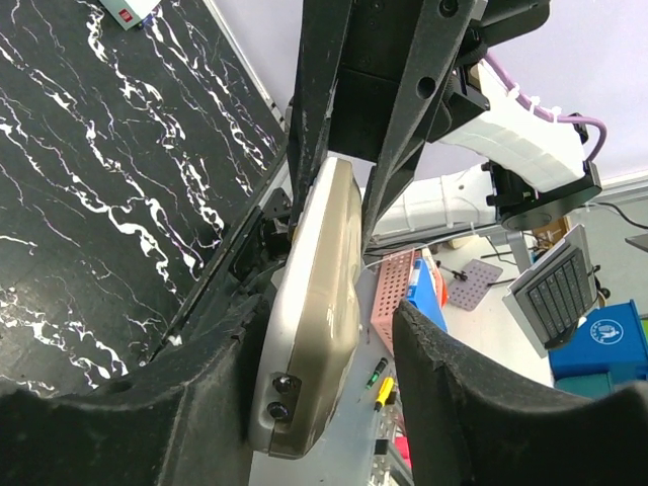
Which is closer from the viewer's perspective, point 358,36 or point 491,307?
point 358,36

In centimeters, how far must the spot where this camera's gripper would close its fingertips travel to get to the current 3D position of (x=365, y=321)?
77.9

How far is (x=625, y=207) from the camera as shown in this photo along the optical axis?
76.7cm

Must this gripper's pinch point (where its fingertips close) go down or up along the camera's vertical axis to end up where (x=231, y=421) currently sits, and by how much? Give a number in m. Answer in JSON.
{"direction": "down", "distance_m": 0.020}

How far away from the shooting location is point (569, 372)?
91.21 inches

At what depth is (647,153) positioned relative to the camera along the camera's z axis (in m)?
0.72

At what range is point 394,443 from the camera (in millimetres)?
874

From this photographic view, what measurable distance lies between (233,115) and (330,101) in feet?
1.69

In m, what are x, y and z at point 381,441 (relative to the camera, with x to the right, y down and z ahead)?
(0.112, 0.389, 0.845)

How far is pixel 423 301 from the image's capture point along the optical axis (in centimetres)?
96.5

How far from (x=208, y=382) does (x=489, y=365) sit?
0.05 meters

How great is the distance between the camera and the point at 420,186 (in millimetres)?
554

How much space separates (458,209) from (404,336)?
447mm

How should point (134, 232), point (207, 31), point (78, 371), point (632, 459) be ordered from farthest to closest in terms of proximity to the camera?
1. point (207, 31)
2. point (134, 232)
3. point (78, 371)
4. point (632, 459)

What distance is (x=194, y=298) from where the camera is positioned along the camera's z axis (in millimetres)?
533

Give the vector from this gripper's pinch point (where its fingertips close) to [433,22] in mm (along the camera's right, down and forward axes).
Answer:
(44, -112, 34)

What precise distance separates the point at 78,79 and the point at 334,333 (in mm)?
479

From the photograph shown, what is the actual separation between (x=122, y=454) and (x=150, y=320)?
0.45m

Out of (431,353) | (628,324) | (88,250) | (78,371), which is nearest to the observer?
(431,353)

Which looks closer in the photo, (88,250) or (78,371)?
(78,371)

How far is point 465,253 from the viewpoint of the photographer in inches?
130.60

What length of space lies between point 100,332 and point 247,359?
0.37 m

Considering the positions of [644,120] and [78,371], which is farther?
[644,120]

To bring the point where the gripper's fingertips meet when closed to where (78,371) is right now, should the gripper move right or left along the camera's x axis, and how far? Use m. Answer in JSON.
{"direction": "left", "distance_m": 0.223}

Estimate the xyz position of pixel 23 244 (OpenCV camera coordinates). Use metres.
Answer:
(-0.258, 0.001, 0.381)

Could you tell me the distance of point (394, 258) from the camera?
1.02 meters

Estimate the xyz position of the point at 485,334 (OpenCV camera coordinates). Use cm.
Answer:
(103.9, 58.9, 277.2)
